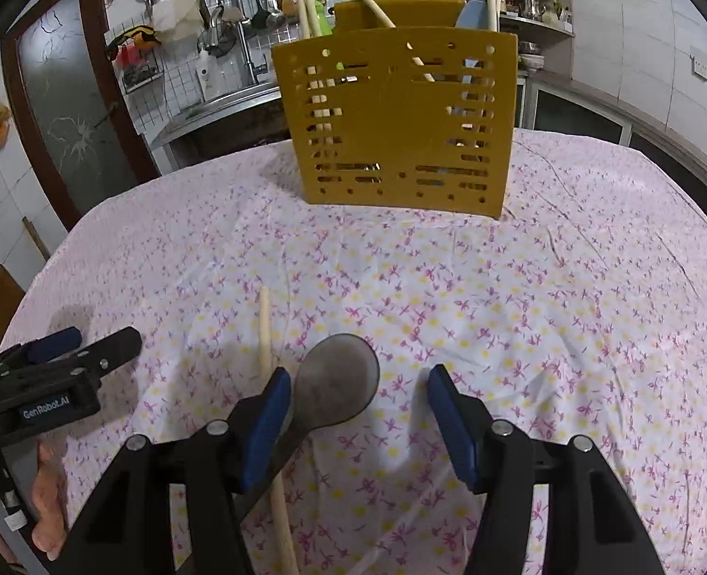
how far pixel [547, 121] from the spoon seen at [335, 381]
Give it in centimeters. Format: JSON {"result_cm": 150.9}
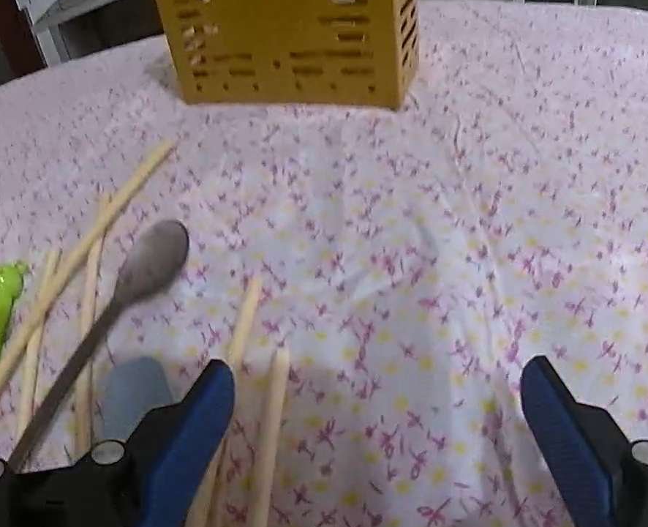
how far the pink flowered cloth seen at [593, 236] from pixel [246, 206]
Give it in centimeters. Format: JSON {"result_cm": 15.2}
